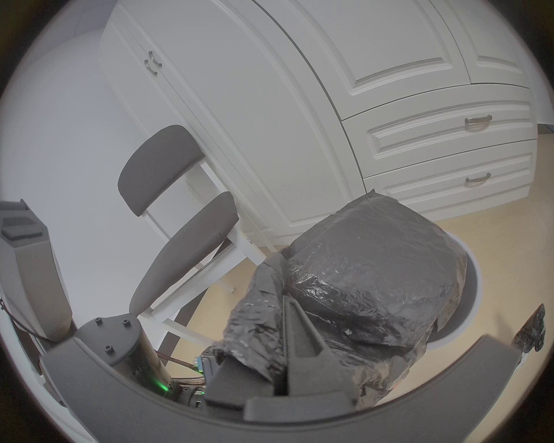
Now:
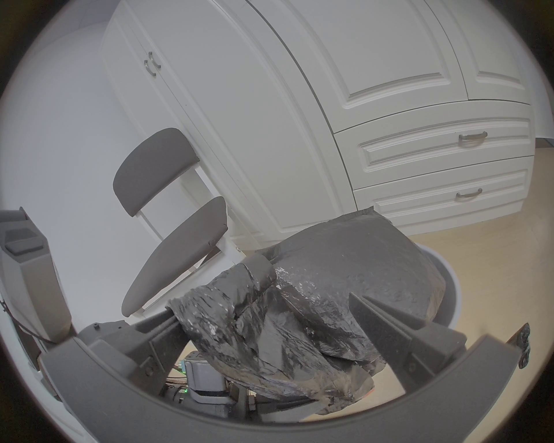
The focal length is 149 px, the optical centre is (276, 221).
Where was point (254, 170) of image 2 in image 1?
[261, 163]
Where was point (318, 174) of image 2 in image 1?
[327, 164]
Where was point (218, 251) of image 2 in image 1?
[229, 243]
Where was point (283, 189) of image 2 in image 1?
[291, 181]
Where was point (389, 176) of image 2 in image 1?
[399, 162]
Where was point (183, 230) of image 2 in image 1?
[191, 226]
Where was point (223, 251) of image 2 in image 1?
[234, 243]
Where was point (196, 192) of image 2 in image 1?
[202, 189]
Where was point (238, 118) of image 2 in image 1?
[243, 111]
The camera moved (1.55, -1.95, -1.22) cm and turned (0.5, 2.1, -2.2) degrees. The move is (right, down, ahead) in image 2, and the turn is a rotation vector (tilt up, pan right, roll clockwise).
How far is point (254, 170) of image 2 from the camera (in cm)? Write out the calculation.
Same point in image 1: (261, 163)
Lens distortion: small
Corrected for the turn = (261, 163) rotated by (-0.5, -2.1, 2.2) degrees = (258, 164)
Disparity in y = 164 - 170 = -6 px, too small to triangulate
Estimated depth ~ 51.2 cm
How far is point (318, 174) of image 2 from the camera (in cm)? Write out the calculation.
Same point in image 1: (327, 164)
Lens distortion: small
Corrected for the turn = (327, 164) rotated by (-0.5, -2.1, 2.2) degrees = (323, 168)
Disparity in y = 168 - 174 = -6 px, too small to triangulate
Estimated depth ~ 44.0 cm
